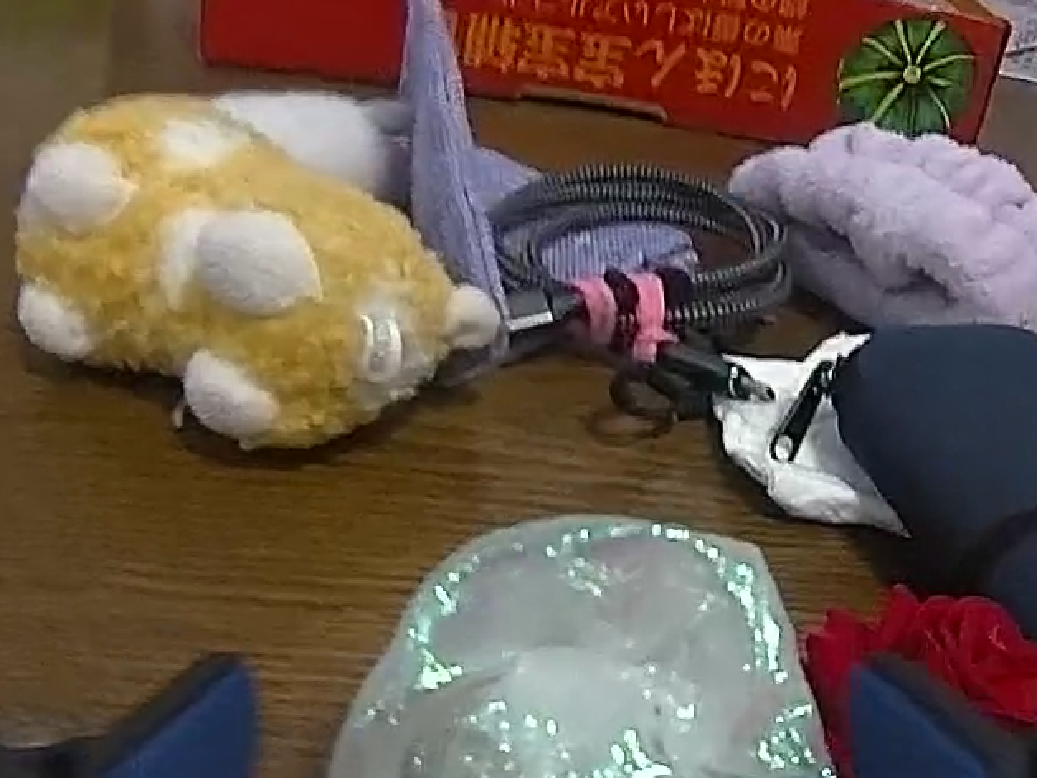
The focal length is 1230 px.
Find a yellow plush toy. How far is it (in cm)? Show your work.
Location: (177, 243)
Opposite edges: (185, 405), (305, 164)
Apparent size = sqrt((305 - 185)^2 + (405 - 164)^2) = 269 px
Real size: about 5.5 cm
Distance = focal length * real size / apparent size = 1230 * 5.5 / 269 = 25.1 cm
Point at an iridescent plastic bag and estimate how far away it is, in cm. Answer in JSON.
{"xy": [580, 765], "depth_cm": 13.1}
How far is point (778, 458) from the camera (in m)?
0.264
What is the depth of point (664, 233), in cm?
36.3
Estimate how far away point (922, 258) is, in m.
0.313
